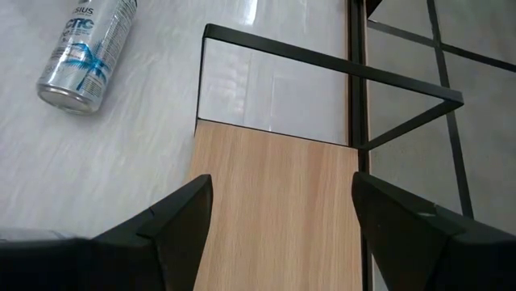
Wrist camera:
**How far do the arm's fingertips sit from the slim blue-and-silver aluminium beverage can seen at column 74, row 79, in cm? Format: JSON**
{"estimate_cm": 26.1}

